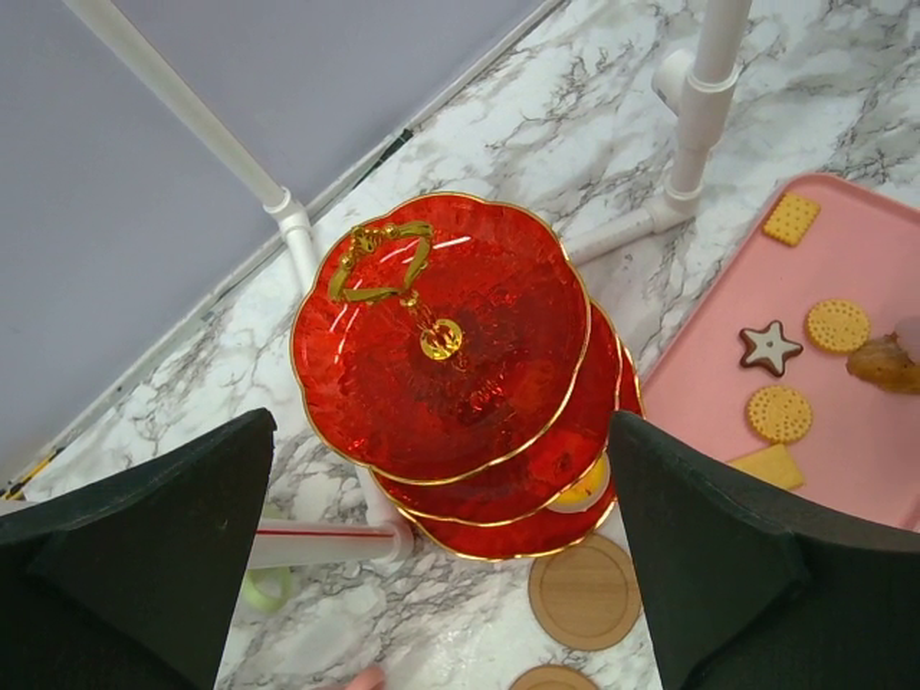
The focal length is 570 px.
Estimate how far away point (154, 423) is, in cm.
61.1
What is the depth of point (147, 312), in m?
0.617
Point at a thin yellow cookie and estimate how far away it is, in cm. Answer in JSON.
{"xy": [781, 416], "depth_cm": 45.5}
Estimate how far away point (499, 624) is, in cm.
46.6
